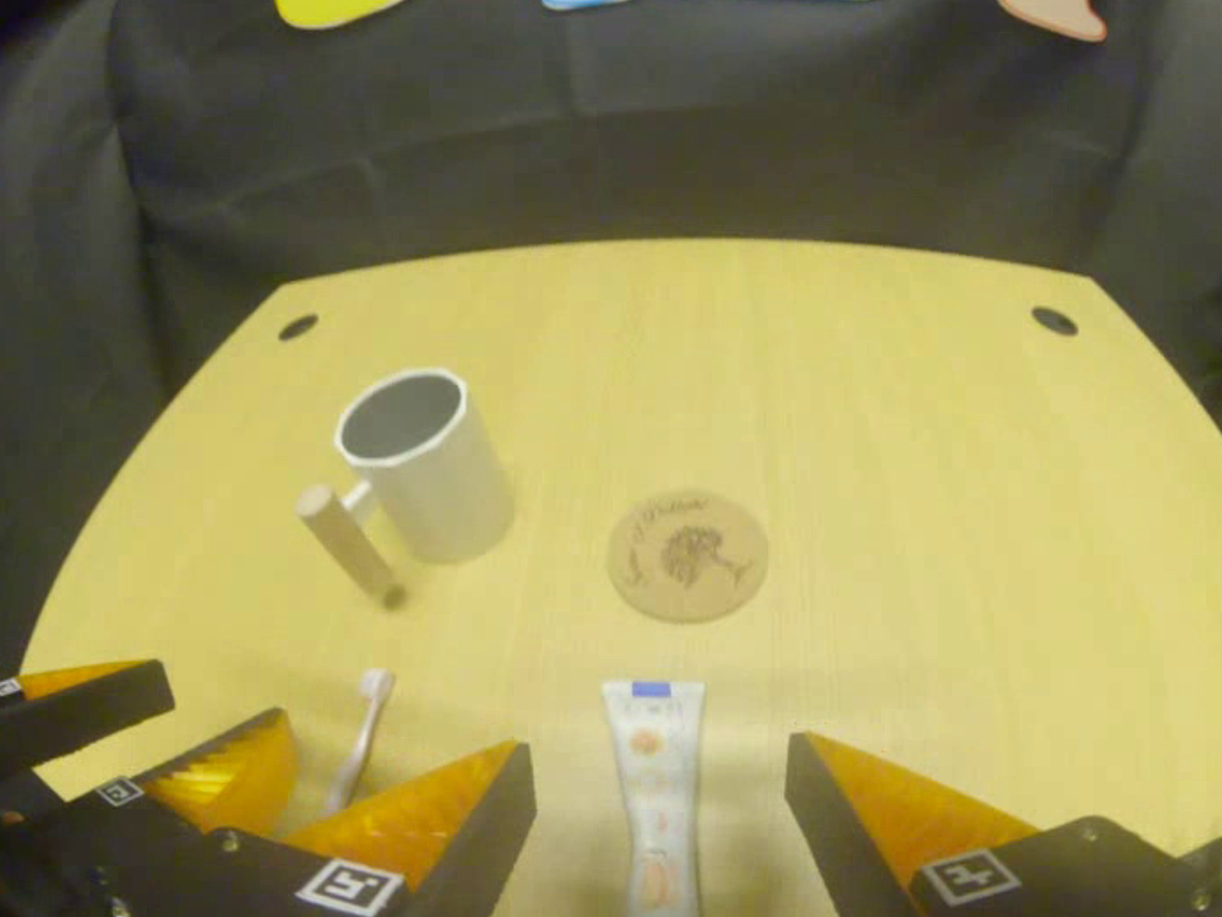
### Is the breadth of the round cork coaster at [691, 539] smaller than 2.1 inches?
no

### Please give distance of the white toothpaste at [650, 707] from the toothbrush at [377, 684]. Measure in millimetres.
154 millimetres

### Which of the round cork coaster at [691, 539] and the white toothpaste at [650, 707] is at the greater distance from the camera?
the round cork coaster

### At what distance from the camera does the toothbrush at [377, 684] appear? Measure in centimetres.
27.3 centimetres

